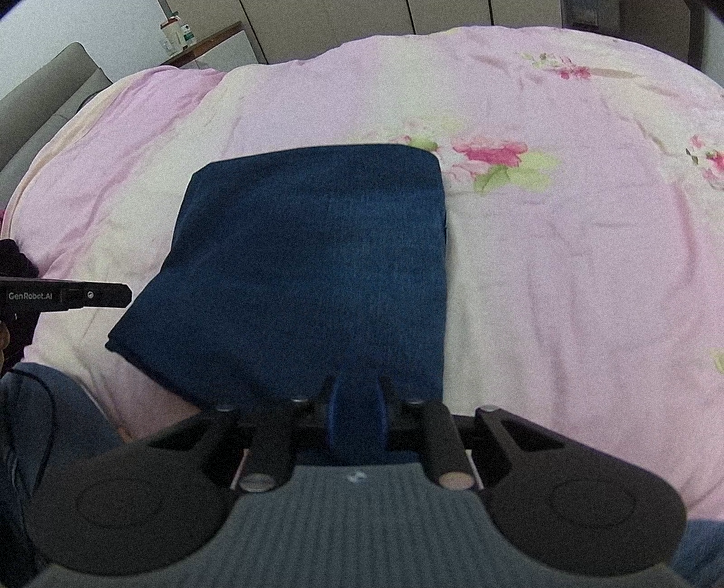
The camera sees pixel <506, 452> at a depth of 0.06 metres.
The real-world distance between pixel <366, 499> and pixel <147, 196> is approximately 0.57 metres.
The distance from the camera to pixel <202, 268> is 0.25 metres.
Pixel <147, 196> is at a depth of 0.45 metres.
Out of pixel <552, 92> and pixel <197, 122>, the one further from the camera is pixel <197, 122>.
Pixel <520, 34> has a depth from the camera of 0.46 metres.
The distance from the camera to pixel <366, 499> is 0.05 metres.
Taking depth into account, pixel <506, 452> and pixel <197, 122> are 0.77 metres apart.
